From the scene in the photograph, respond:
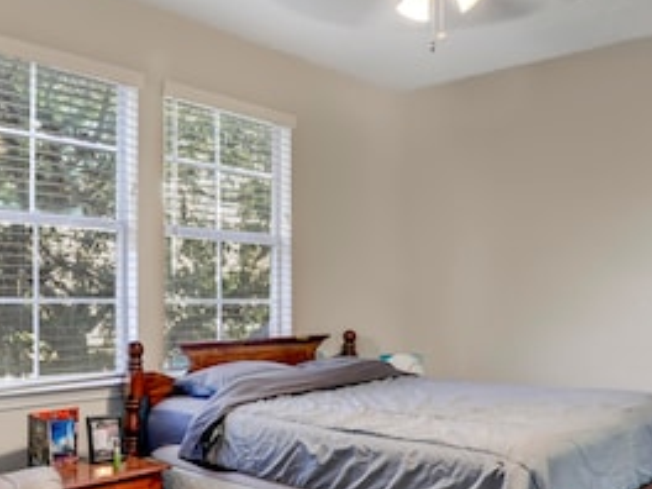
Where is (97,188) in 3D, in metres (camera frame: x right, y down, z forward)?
(-1.08, -0.25, 3.70)

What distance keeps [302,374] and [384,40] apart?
2.00m

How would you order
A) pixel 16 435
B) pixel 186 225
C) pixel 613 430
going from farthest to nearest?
pixel 186 225
pixel 16 435
pixel 613 430

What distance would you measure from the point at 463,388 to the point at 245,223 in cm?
159

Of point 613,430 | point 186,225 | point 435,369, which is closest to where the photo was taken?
point 613,430

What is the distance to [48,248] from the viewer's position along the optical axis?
3500 millimetres

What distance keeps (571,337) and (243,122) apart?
2.34 m

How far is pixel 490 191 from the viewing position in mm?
4969

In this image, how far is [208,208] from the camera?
13.8ft

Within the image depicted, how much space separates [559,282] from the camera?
15.0ft

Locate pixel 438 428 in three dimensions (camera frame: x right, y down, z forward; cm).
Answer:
(41, 66, 263)

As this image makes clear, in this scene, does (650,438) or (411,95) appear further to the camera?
(411,95)

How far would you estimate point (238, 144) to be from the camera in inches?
173

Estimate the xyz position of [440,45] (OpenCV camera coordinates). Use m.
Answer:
(0.69, -1.16, 4.47)

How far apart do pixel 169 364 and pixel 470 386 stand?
1560 mm

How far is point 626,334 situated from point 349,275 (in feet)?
5.83

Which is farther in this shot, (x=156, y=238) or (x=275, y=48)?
(x=275, y=48)

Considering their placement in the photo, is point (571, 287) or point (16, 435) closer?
point (16, 435)

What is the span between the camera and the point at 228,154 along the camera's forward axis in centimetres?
433

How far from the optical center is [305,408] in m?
3.14

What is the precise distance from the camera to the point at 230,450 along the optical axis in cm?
308

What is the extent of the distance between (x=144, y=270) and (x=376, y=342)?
1.90 metres

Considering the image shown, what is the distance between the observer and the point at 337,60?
4789mm
